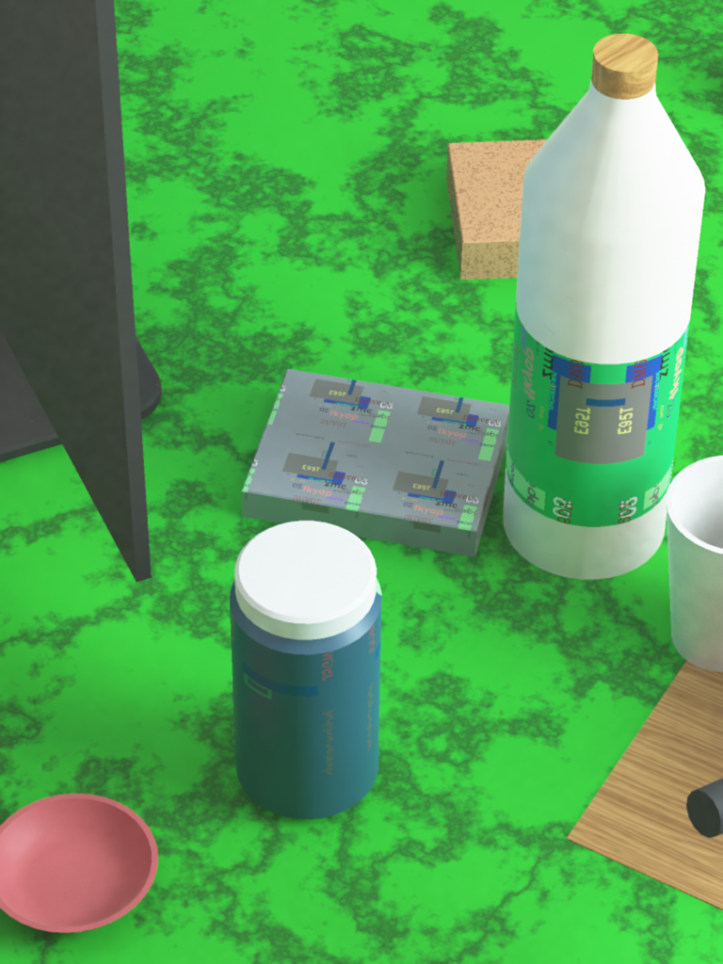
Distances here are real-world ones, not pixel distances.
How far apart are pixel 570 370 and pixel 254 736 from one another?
241 mm

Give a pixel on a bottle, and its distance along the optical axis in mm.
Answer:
(601, 325), 1387 mm

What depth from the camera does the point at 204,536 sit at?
1.535m

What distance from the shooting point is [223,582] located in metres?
1.510

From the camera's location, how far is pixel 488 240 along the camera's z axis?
5.467 feet

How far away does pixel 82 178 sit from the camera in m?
1.270

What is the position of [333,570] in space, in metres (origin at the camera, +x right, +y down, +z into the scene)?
(-0.013, 0.041, 1.315)

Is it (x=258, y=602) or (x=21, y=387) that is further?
(x=21, y=387)

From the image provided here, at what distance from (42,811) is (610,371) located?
352 mm

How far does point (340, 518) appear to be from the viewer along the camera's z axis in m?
1.527

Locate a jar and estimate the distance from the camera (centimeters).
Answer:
(306, 669), 131.3 centimeters

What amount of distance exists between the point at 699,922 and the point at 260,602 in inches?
10.41

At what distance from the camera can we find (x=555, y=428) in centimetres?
144.5

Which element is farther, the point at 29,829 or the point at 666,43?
the point at 666,43

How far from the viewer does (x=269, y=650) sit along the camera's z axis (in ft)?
4.295

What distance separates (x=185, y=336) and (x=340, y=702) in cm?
37.7

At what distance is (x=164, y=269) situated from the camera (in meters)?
1.691

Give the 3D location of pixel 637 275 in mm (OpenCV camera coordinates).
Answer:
(133, -99, 1366)
